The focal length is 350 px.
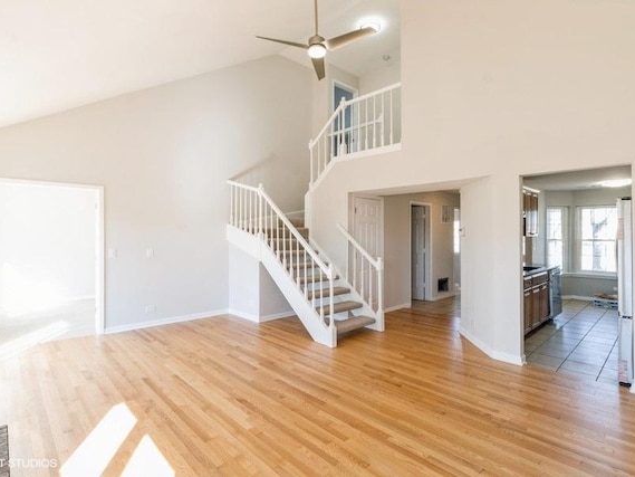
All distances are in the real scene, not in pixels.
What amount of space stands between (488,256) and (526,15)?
261cm

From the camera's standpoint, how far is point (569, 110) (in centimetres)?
340

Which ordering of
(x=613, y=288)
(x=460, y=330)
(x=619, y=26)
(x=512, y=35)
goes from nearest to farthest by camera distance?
(x=619, y=26) → (x=512, y=35) → (x=460, y=330) → (x=613, y=288)

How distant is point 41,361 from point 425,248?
6.80m

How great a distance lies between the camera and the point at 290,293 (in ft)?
16.6

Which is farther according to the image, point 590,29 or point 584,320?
point 584,320

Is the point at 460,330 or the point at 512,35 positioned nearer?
the point at 512,35

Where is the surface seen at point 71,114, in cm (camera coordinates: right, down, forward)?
(-340, -171, 480)

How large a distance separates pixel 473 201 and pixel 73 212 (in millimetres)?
8597

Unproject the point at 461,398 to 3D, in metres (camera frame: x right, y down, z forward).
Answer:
(1.28, 1.42, 3.07)

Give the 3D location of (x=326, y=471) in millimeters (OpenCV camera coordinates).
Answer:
(55, 1431, 2125)

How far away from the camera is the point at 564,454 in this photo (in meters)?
2.28

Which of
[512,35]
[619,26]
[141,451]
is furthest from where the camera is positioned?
[512,35]

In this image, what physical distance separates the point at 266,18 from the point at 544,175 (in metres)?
4.07

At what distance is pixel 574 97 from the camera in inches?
133

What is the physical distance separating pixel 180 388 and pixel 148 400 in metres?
0.30

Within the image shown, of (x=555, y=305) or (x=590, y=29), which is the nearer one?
(x=590, y=29)

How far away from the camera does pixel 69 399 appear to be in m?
3.11

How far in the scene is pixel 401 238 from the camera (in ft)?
22.3

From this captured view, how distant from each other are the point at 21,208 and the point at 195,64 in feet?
17.4

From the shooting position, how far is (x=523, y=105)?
3672 mm

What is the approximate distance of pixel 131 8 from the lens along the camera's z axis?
284 cm

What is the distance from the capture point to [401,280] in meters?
6.84
